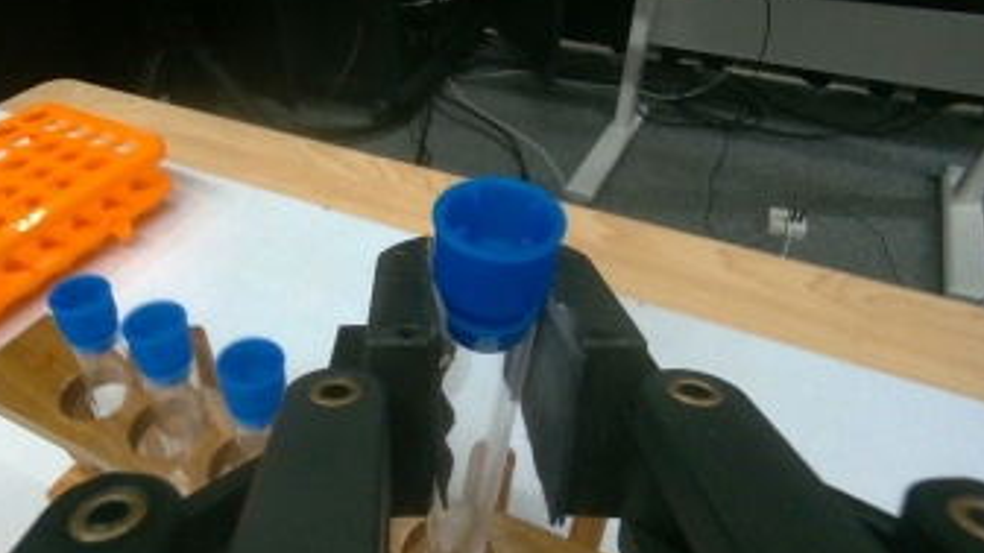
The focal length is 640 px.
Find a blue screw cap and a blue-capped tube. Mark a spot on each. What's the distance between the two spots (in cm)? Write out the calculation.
Blue screw cap: pixel (80, 296), depth ~ 17.3 cm
Blue-capped tube: pixel (499, 220), depth ~ 7.0 cm
Offset in the image plane ~ 10.1 cm
Depth offset = 17.3 - 7.0 = 10.3 cm
Distance = sqrt(offset in the image plane**2 + depth offset**2) = sqrt(10.1**2 + 10.3**2) = 14.4 cm
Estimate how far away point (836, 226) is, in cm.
135.4
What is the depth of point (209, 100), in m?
1.596
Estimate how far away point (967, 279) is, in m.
1.173
